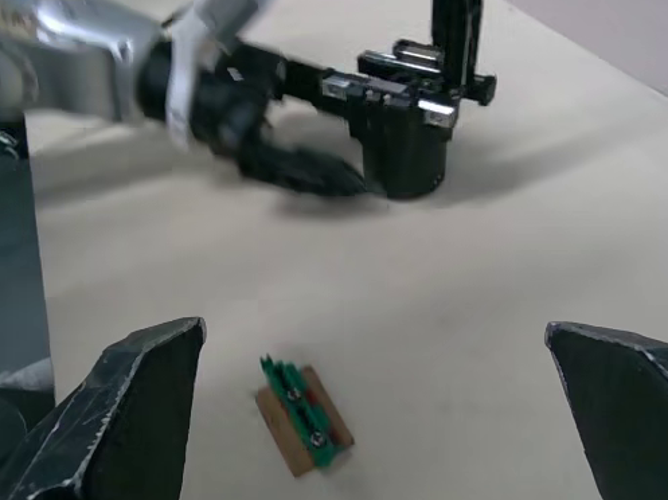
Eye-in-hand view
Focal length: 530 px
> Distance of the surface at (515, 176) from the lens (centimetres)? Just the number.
29.5
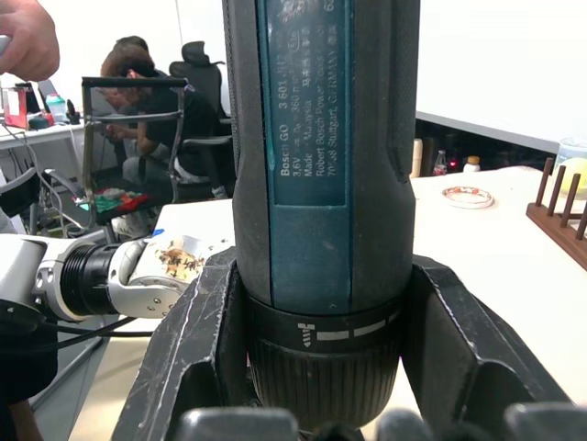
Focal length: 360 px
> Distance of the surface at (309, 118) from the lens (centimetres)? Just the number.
6.1
